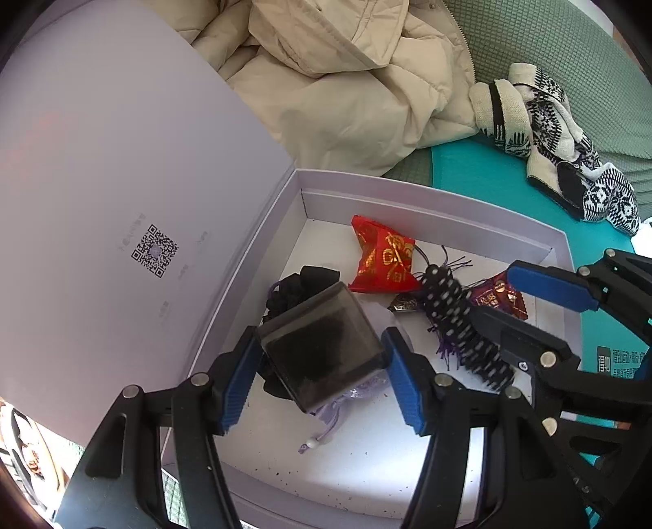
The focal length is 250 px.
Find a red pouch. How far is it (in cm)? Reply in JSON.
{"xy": [386, 263], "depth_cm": 18.4}
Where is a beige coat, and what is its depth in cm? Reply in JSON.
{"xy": [354, 85], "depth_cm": 20.0}
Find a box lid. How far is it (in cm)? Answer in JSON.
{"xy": [116, 177], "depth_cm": 9.4}
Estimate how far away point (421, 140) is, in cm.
28.3
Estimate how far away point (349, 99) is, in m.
0.201
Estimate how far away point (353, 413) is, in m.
0.160
